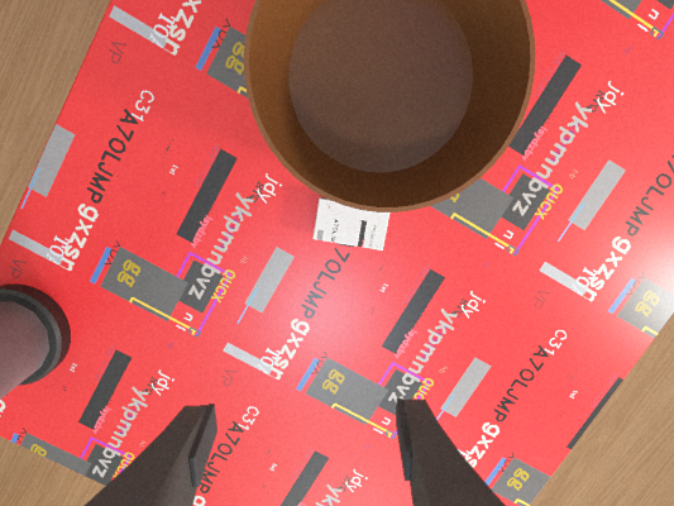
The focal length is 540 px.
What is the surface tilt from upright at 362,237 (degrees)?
90°
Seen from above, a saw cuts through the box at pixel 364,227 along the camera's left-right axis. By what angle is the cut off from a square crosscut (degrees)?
84°
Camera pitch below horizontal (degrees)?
77°
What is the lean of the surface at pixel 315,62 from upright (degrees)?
90°
